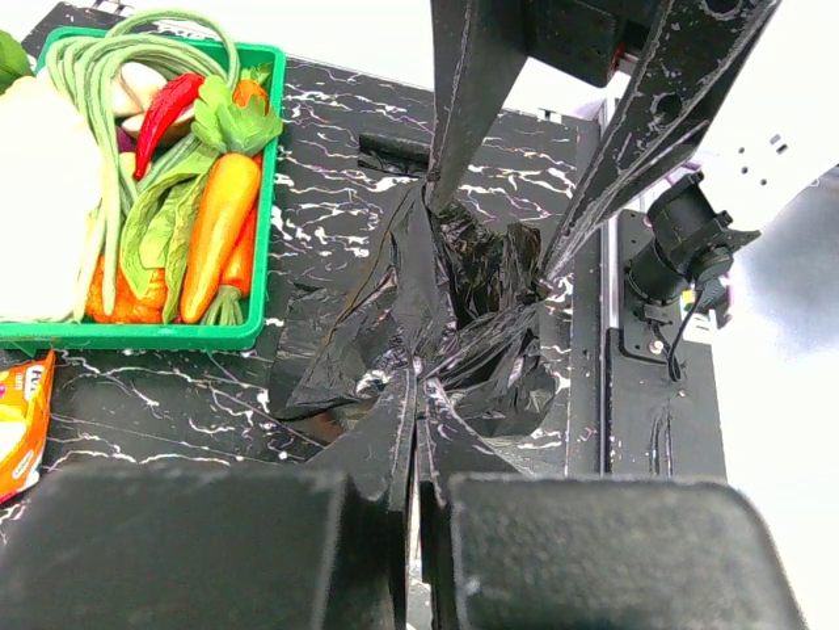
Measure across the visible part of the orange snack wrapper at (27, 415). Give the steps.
True size ≈ 10.5 cm
Endpoints: (27, 362), (27, 487)
Size in the image = 487 - 362 = 125 px
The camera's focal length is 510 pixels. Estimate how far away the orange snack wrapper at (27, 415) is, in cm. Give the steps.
Distance = focal length · true size / size in the image = 510 · 10.5 / 125 = 42.8 cm
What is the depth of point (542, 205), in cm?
62.5
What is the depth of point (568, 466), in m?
0.485
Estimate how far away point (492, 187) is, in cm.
62.5
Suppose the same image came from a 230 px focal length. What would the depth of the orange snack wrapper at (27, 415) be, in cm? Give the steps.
Distance = focal length · true size / size in the image = 230 · 10.5 / 125 = 19.3 cm
